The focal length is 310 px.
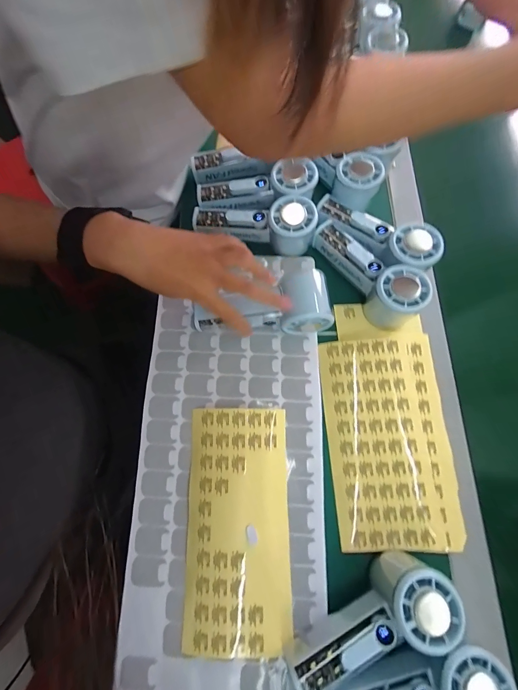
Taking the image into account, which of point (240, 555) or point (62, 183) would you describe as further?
point (62, 183)

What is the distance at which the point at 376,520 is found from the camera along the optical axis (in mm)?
340

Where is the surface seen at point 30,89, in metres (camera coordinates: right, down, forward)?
(-0.213, -0.237, 0.264)

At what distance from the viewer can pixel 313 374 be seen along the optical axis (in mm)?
365

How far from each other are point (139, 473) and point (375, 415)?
0.267m

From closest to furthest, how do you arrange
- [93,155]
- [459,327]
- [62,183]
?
[93,155], [62,183], [459,327]

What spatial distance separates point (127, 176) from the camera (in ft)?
1.061

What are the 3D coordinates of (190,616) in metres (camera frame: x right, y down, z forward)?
(-0.067, 0.259, 0.299)

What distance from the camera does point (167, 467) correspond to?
332 mm

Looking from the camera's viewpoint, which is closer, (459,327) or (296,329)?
(296,329)

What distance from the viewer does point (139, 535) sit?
0.317 m

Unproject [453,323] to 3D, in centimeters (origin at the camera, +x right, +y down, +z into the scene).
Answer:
(53.0, -6.1, 90.9)

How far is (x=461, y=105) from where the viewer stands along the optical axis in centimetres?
24.0

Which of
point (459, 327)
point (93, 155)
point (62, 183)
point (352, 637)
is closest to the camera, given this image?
point (352, 637)

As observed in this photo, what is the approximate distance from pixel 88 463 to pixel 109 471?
38 mm

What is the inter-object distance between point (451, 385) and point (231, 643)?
0.648 m

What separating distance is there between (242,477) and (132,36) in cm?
34.1

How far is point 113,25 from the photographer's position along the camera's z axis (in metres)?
0.136

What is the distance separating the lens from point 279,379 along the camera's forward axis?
14.26 inches

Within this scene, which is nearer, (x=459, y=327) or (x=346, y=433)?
(x=346, y=433)

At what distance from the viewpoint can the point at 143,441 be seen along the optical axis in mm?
336

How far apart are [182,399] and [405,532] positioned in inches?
10.57
